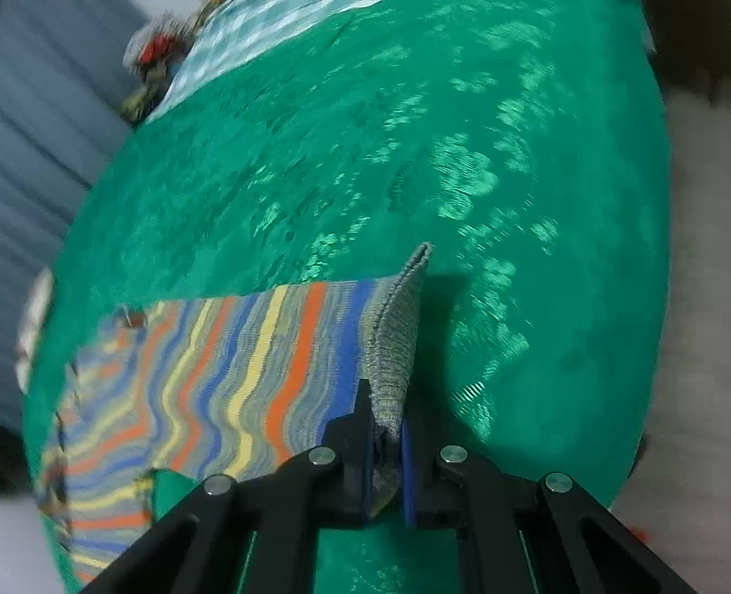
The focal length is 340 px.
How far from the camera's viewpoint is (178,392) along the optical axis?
19.2 cm

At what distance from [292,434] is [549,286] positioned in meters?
0.121

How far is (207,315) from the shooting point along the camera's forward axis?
0.212 meters

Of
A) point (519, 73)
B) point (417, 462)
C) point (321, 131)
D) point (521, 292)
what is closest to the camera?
point (417, 462)

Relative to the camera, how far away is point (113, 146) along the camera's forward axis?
151.2cm

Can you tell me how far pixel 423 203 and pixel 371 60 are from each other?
23.6cm

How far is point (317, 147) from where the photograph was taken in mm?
245

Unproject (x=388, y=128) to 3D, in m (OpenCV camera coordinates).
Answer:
(0.015, -0.116, 0.211)

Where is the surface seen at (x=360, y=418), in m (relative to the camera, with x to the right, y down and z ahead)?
(-0.002, 0.034, 0.090)

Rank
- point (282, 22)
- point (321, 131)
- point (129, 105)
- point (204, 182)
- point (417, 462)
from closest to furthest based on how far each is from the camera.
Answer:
1. point (417, 462)
2. point (321, 131)
3. point (204, 182)
4. point (282, 22)
5. point (129, 105)

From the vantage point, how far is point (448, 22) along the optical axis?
26.0 centimetres

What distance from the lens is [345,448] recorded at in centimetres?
7.9

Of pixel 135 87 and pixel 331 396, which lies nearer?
pixel 331 396

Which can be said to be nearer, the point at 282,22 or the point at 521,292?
the point at 521,292

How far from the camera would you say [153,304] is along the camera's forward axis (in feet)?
0.856

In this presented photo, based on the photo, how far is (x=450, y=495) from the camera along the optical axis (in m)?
0.065

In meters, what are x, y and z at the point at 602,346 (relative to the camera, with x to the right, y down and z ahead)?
(0.085, 0.018, 0.099)

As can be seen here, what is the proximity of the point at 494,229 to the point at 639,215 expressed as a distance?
72 mm

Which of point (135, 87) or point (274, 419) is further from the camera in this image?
point (135, 87)

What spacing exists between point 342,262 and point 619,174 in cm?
14.9

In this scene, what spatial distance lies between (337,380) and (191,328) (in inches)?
5.30

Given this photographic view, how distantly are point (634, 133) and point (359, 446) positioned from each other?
0.204 meters

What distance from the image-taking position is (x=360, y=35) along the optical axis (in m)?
0.350
